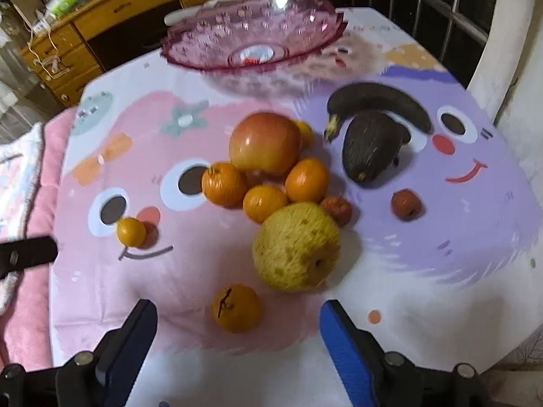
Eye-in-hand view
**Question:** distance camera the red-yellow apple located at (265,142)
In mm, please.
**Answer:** 216

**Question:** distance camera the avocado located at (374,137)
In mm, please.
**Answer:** 215

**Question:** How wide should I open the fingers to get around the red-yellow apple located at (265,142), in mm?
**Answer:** 61

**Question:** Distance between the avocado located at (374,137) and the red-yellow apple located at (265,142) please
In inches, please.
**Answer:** 4.0

